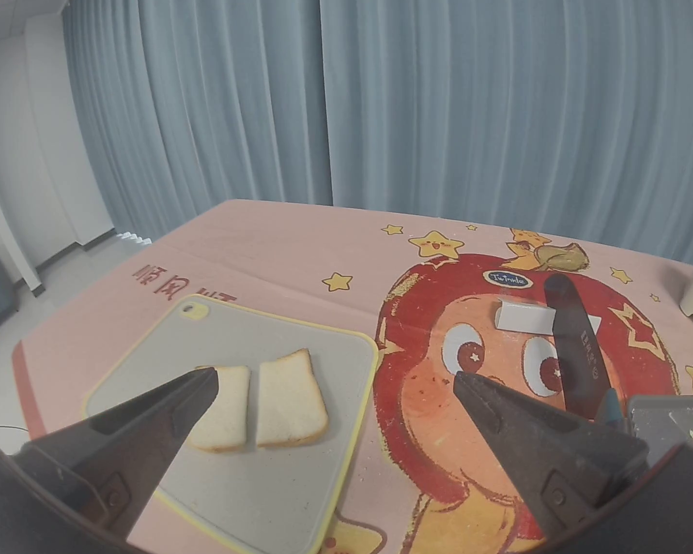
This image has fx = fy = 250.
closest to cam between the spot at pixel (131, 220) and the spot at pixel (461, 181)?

the spot at pixel (461, 181)

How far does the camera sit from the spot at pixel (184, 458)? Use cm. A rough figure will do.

15 centimeters

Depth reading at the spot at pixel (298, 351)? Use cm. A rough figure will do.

22 centimeters

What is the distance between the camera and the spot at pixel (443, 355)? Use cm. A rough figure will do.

22 centimeters

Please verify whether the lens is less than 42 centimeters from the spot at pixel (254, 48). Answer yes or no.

no

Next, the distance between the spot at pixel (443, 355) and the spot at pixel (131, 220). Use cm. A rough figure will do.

294 centimeters

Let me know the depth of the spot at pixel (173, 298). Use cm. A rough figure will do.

30 centimeters

